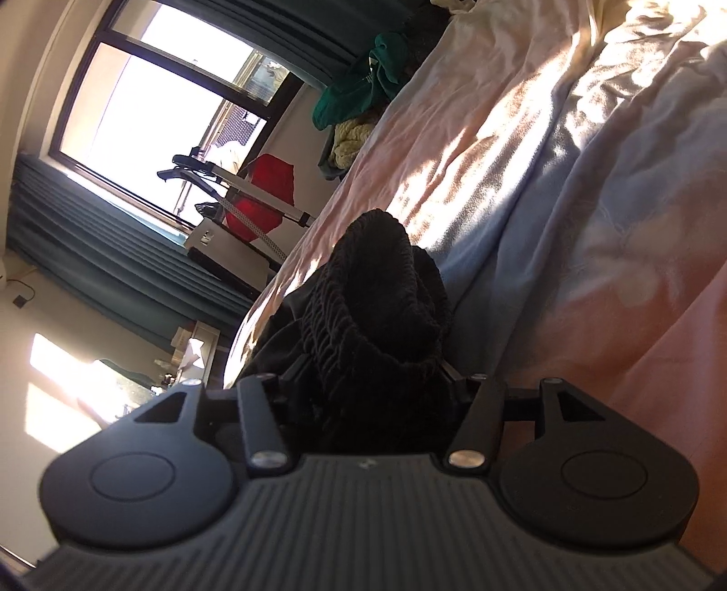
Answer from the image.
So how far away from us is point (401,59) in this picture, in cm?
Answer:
106 cm
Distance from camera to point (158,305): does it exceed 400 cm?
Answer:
no
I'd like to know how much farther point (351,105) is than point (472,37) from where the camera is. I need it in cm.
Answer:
89 cm
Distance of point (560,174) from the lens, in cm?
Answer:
21 cm
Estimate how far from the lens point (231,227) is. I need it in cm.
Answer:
135 cm
